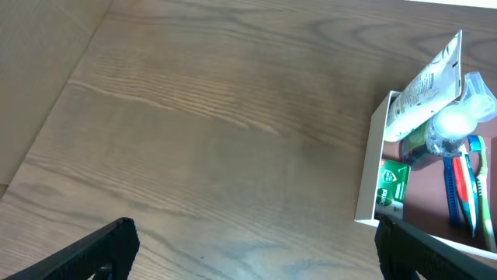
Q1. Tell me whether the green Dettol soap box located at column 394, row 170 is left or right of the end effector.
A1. Right

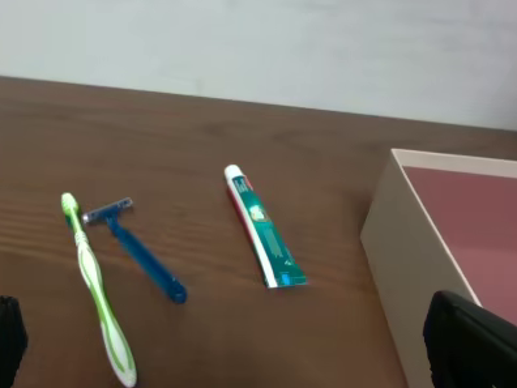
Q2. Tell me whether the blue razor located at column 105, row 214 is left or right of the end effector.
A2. Left

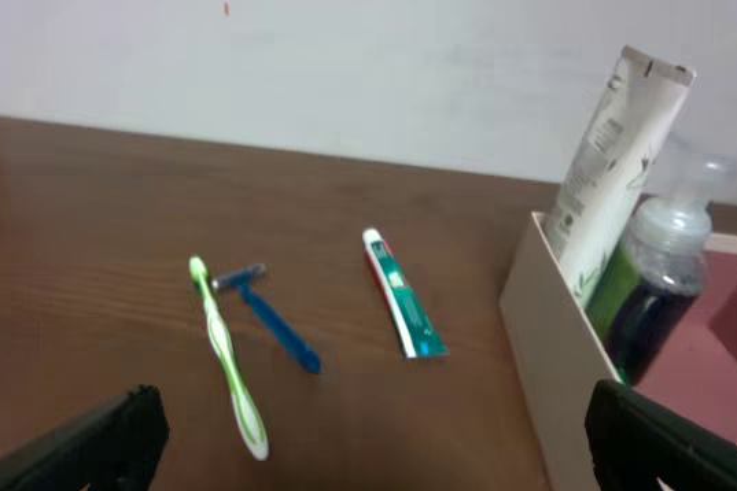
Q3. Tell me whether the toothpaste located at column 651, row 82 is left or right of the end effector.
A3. Right

